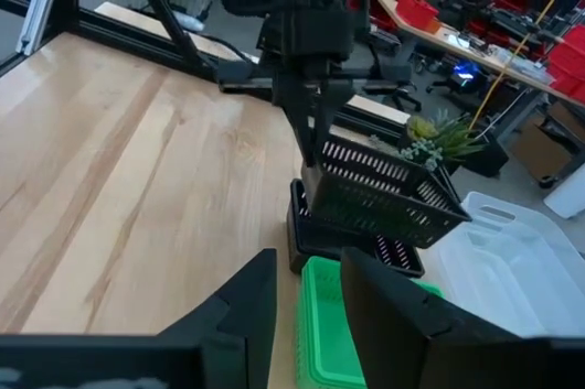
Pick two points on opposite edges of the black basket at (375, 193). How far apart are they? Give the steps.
Real size ≈ 16.4 cm
Opposite edges: (302, 168), (459, 222)
Size in pixels = sqrt((459 - 302)^2 + (222 - 168)^2) = 166 px
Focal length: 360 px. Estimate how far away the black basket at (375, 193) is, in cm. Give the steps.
Distance from the camera = focal length * real size / size in pixels = 360 * 16.4 / 166 = 35.6 cm
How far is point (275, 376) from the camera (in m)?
0.320
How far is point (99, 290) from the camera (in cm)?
31.7
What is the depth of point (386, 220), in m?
0.351
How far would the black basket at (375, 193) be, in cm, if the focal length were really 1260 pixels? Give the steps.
Distance from the camera = focal length * real size / size in pixels = 1260 * 16.4 / 166 = 124.5 cm
